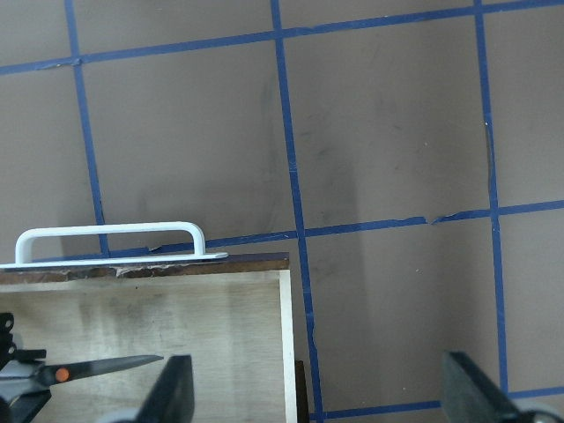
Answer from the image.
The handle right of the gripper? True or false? False.
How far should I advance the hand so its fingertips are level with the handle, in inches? The handle is 7.7 inches ahead.
